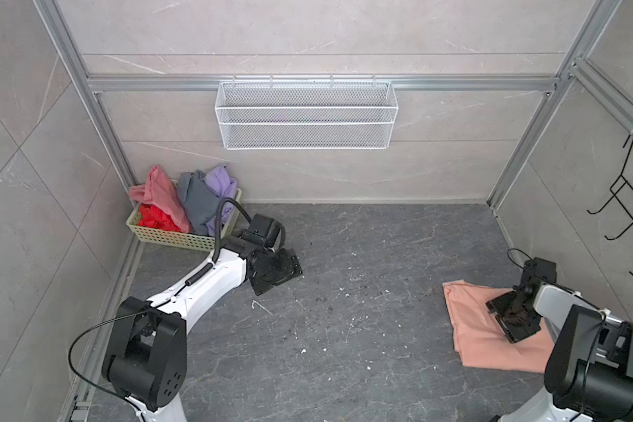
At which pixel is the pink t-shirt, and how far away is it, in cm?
(157, 191), 106.7 cm
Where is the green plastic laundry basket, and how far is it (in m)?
(183, 239), 1.065 m
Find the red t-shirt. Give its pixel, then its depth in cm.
(149, 216), 101.1 cm
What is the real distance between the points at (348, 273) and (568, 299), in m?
0.55
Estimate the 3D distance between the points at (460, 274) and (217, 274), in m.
0.76
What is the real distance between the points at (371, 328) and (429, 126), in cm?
58.5
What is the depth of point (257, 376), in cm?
87.2
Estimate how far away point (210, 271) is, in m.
0.58
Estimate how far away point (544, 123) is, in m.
1.01
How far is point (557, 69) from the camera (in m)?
0.93
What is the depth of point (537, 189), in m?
1.05
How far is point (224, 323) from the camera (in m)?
0.96
